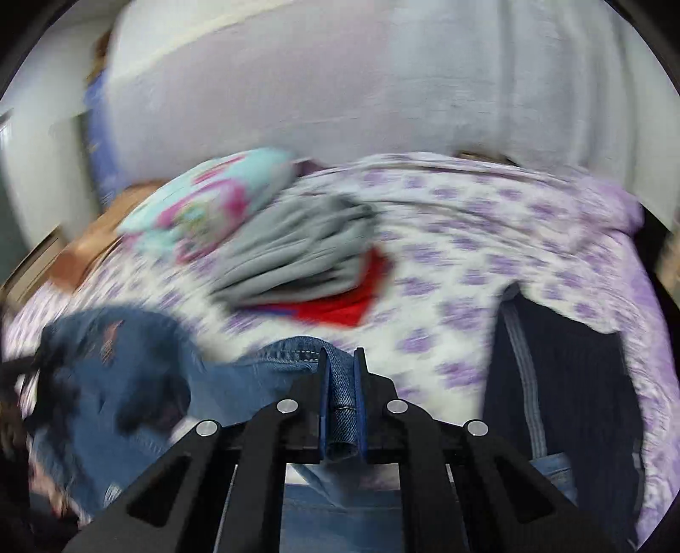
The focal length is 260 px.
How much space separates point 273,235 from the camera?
0.347 m

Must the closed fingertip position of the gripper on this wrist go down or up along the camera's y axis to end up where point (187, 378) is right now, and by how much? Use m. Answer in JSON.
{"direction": "down", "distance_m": 0.065}

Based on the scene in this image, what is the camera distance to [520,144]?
1.448ft

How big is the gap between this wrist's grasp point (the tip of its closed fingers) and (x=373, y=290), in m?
0.262

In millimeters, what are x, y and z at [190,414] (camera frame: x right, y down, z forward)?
(-176, 145, 243)

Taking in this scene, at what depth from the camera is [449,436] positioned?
6.6 centimetres

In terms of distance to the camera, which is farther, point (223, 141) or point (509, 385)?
point (223, 141)

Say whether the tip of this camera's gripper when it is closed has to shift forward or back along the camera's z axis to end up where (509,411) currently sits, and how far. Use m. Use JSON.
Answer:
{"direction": "forward", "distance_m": 0.081}

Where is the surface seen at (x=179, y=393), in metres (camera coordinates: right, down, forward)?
(-0.189, 0.121, 0.247)

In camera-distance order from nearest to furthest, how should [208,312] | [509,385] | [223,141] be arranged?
1. [509,385]
2. [208,312]
3. [223,141]

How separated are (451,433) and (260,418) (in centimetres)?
5.9

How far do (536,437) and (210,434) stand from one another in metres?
0.282

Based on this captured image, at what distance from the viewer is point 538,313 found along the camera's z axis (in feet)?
0.981

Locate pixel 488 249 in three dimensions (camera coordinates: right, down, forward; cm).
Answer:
(27.8, -7.7, 43.2)

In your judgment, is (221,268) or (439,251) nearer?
(221,268)

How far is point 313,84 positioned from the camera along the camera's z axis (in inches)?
21.09

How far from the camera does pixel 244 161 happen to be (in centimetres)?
62.7

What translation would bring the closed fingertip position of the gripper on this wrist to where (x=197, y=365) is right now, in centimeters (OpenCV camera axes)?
(-16.0, 4.7, 11.9)

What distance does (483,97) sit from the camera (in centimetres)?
40.3

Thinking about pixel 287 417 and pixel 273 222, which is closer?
pixel 287 417

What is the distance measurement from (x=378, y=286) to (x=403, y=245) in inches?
4.73

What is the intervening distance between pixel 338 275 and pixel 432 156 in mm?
427

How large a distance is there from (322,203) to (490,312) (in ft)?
0.911

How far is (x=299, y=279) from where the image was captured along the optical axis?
1.085 feet

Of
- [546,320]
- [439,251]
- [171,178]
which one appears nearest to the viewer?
[546,320]

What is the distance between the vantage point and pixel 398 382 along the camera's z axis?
11.06 inches

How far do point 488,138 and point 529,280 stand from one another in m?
0.352
